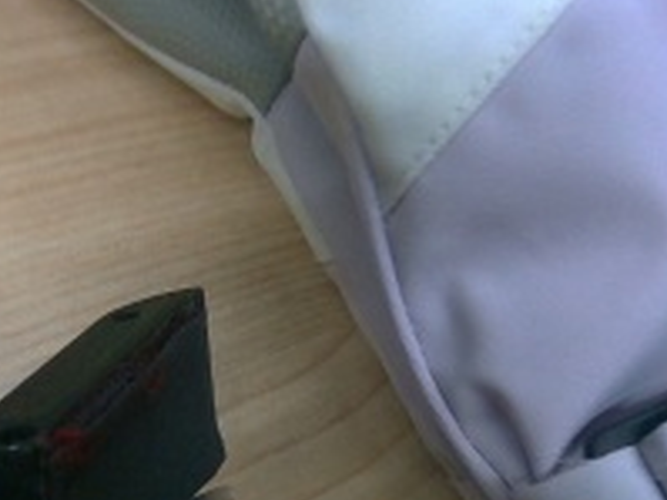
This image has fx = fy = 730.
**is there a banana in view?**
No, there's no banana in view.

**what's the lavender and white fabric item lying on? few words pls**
a light wood-grain surface

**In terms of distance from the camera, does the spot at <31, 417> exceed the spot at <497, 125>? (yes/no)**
no

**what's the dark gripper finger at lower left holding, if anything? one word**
nothing

